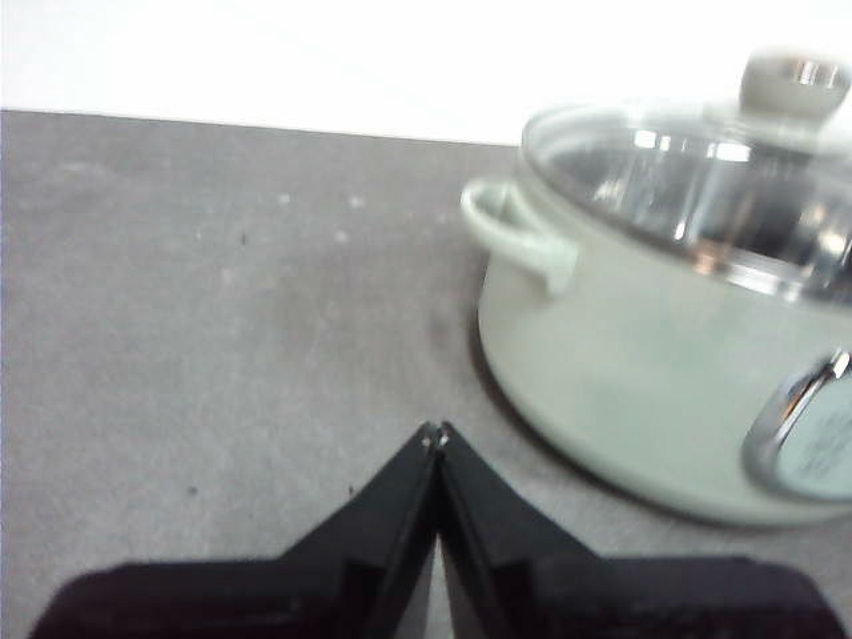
**Question:** Could you estimate how far the pot at (666, 346) is from the camera?
a. 0.806m
b. 0.242m
c. 1.471m
d. 0.442m
**Answer:** b

**Question:** How far does the pot at (666, 346) sit to either side of the jaws?
a. left by 0.092m
b. right by 0.092m
**Answer:** b

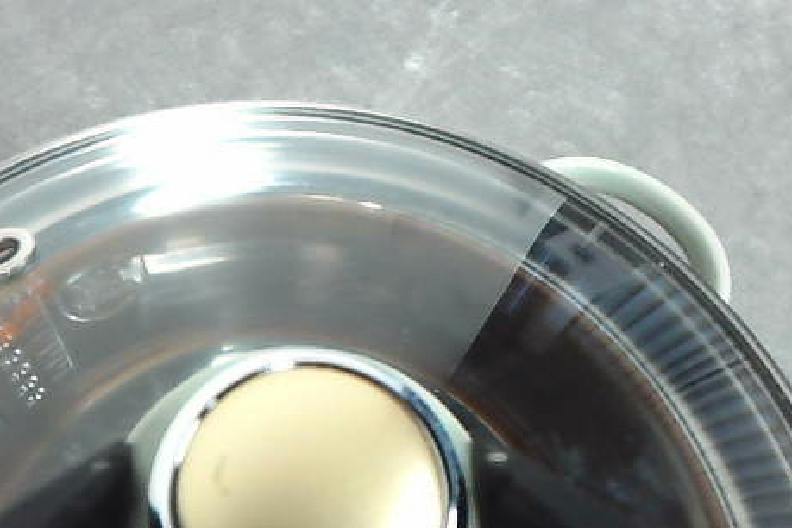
**Question:** Could you estimate how far the knob at (314, 494) is from the camera?
a. 0.024m
b. 0.109m
c. 0.052m
**Answer:** b

**Question:** How far does the lid at (256, 235) sit to either side of the jaws?
**Answer:** Left by 0.012m

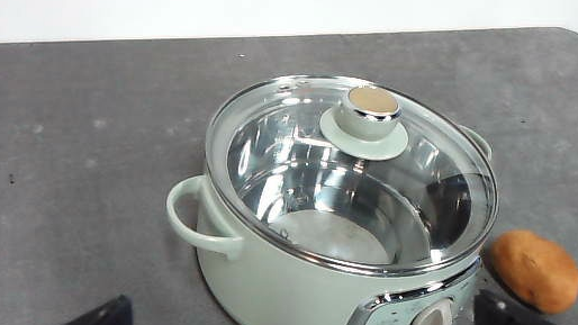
**Question:** Could you estimate how far the pot at (307, 286) is from the camera?
a. 0.168m
b. 0.345m
**Answer:** b

